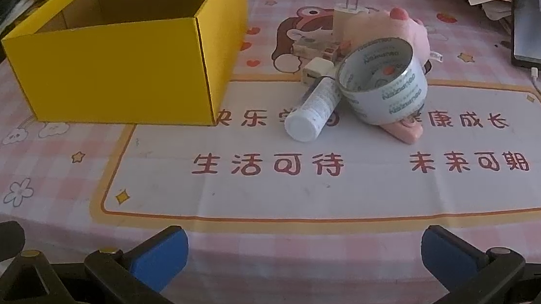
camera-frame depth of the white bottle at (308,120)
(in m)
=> About 0.324 m.
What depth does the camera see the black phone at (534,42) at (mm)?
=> Roughly 452 mm from the viewpoint.
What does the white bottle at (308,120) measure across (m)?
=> Something like 0.028 m.
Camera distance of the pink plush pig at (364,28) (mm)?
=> Roughly 404 mm from the viewpoint.
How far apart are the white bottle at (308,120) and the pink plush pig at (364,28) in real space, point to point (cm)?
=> Roughly 15.4 cm.
